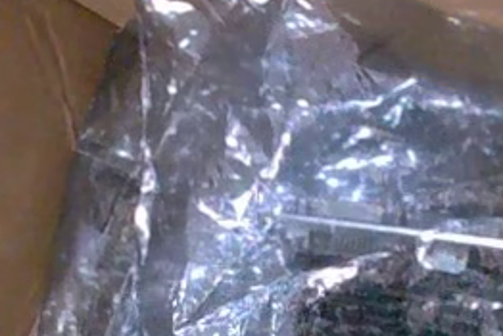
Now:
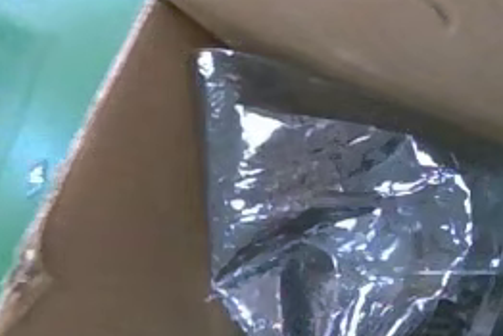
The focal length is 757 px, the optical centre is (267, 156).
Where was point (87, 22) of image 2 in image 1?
out of view
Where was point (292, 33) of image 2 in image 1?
out of view
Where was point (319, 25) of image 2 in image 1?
out of view
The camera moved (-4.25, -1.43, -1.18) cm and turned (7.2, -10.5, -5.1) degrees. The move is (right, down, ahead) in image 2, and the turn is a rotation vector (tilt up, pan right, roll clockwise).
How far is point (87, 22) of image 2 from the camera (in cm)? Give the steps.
Match in image 1: out of view, so can't triangulate
Depth by eye ≈ 252.5 cm
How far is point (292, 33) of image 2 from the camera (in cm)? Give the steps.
Match in image 1: out of view, so can't triangulate
Depth by eye ≈ 24.7 cm
